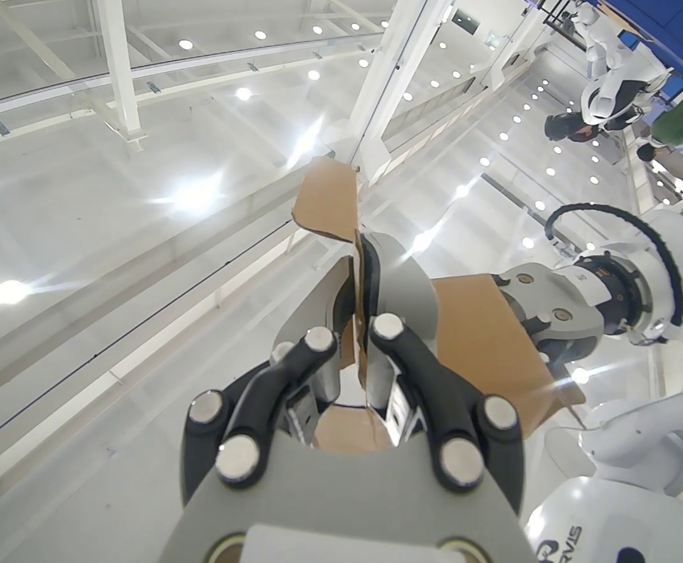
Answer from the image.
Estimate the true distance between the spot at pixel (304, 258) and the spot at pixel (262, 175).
52.8 inches
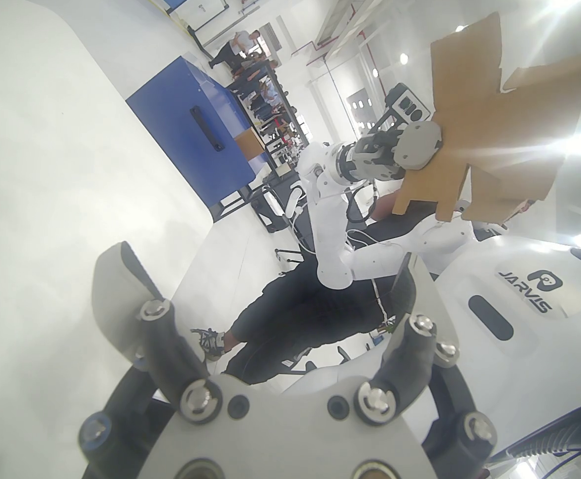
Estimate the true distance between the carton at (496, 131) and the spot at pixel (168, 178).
24.5 inches
